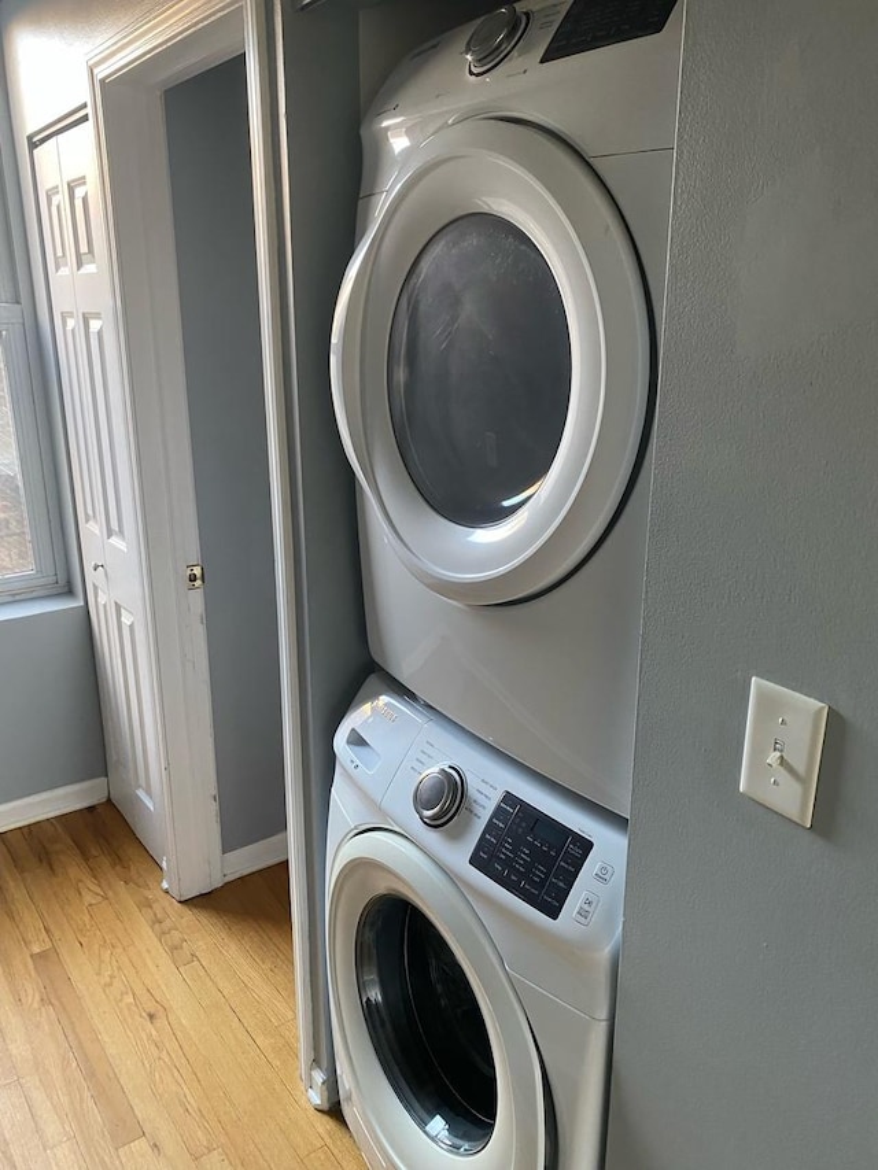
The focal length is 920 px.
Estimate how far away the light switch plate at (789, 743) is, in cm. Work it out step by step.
Endpoints: (792, 690), (773, 812)
Physical span ~ 10.5 cm
Span in pixels = sqrt((792 - 773)**2 + (812 - 690)**2) = 123 px
Distance = focal length * physical span / span in pixels = 920 * 10.5 / 123 = 78.5 cm
